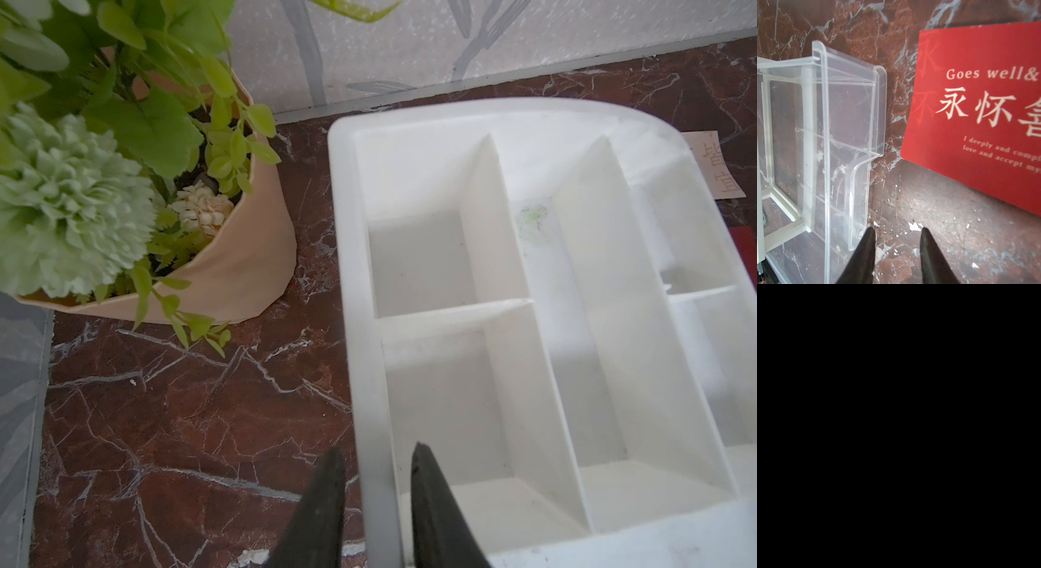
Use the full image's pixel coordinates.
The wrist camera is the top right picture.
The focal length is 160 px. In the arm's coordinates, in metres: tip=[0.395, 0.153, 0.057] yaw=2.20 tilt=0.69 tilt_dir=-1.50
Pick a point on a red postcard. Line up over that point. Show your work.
Red postcard: pixel (1018, 111)
Spot straight below the gripper: (930, 201)
Error right in the picture ≈ 0.053 m
Error up in the picture ≈ 0.068 m
Picture right, in the arm's axes = (cos(yaw), sin(yaw)) = (cos(2.20), sin(2.20)) = (-0.589, 0.808)
Picture up, in the arm's axes = (-sin(yaw), cos(yaw)) = (-0.808, -0.589)
Move = error right × picture right + error up × picture up = 0.053 × (-0.589, 0.808) + 0.068 × (-0.808, -0.589) = (-0.086, 0.003) m
New position = tip + move = (0.395, 0.153) + (-0.086, 0.003) = (0.309, 0.156) m
Length of the move = √((-0.086)² + 0.003²) = 0.086 m
Lined up already (within 0.02 m)? 0.086 ≥ 0.02, so no
